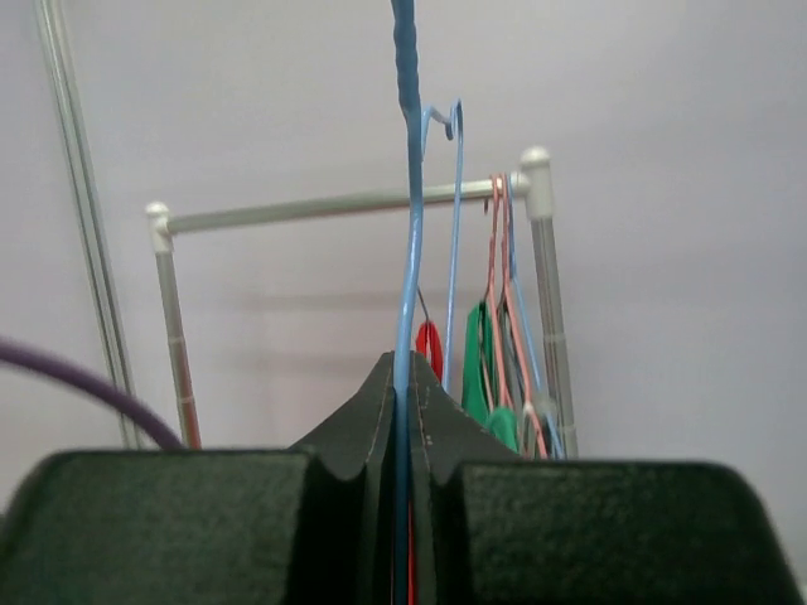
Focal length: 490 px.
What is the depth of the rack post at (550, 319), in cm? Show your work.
Physical span ≈ 29.2 cm
Edges: (533, 147), (564, 446)
Span in the image = √((564 - 533)² + (446 - 147)²) = 301 px
Depth = focal length × physical span / span in the image = 490 × 29.2 / 301 = 47.5 cm
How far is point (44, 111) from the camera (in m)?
0.84
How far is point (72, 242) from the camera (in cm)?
88.9
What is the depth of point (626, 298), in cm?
63.2
